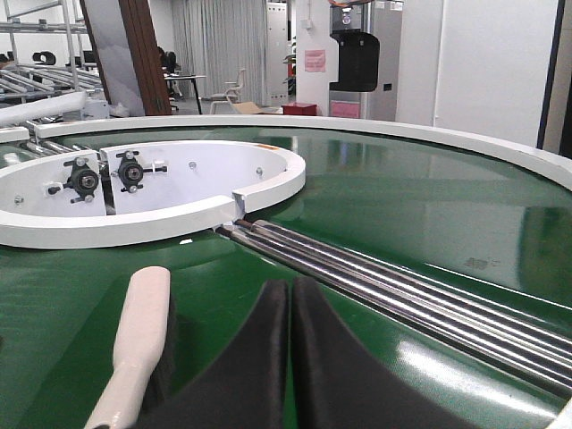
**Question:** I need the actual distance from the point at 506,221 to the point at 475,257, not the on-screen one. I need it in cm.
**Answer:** 15.5

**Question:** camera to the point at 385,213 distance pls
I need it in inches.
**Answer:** 29.0

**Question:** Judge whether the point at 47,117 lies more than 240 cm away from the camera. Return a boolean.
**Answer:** false

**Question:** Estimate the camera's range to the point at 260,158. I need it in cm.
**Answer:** 107.5

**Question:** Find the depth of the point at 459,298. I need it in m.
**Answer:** 0.485

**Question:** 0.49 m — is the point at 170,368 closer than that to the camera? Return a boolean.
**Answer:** true

